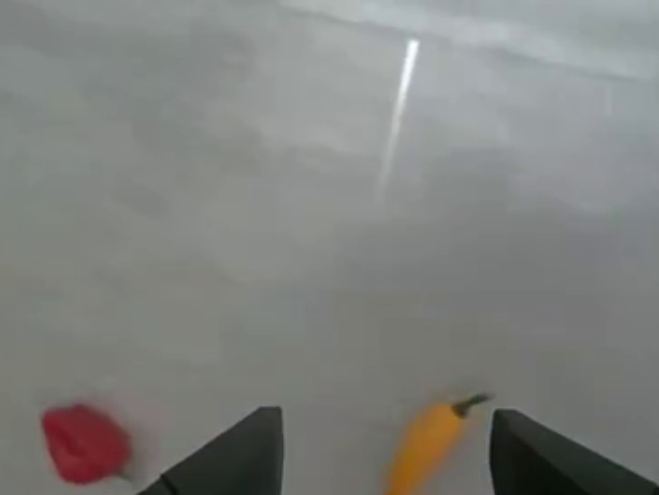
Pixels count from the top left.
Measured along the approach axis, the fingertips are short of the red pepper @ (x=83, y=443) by 11.7 centimetres.
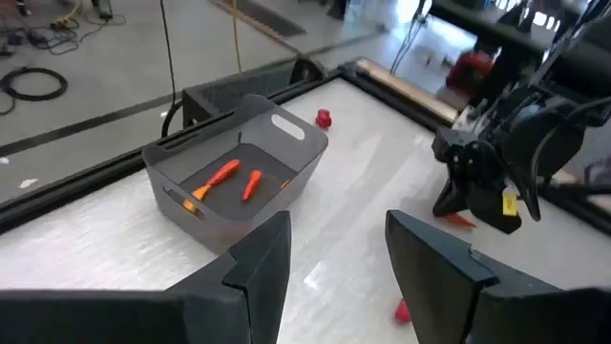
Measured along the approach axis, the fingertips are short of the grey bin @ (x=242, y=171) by 31.4 centimetres.
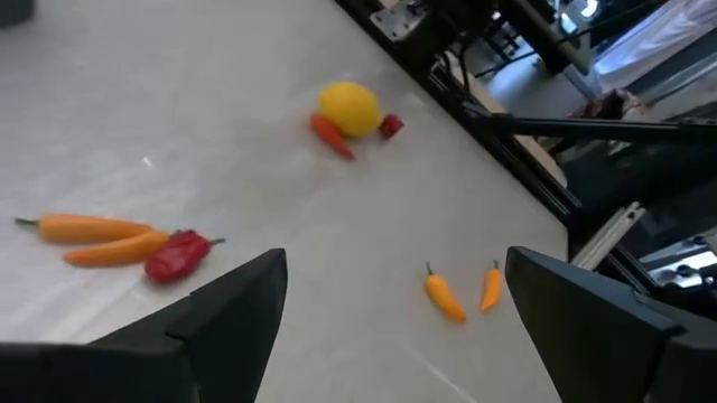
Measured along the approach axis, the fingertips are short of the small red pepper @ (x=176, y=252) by 9.5 centimetres.
